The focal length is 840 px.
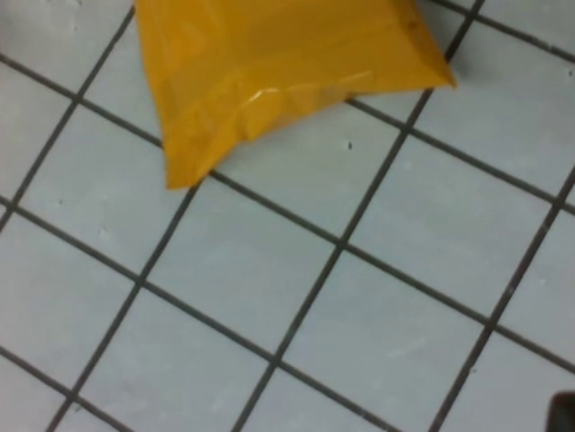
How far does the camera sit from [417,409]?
0.785 ft

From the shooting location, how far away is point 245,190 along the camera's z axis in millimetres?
258

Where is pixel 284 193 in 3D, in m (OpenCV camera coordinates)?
(-0.001, -0.007, 0.256)

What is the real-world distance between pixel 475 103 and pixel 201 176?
0.085m

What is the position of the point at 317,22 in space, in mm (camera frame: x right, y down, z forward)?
(9, -54, 238)

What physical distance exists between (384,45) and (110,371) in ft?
0.412

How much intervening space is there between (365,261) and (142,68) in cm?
9.5

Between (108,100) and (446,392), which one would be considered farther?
(108,100)

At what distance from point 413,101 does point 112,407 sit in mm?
129

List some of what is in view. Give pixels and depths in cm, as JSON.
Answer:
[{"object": "yellow pouch", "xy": [277, 46], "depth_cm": 23.8}]

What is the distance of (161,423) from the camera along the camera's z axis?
0.811 ft

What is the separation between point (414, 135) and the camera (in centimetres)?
25.5

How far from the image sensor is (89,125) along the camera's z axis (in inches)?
10.56

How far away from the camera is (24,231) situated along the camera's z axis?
0.264 metres

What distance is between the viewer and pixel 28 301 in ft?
0.852

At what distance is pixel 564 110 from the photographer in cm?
25.1

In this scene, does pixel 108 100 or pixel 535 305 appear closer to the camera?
pixel 535 305
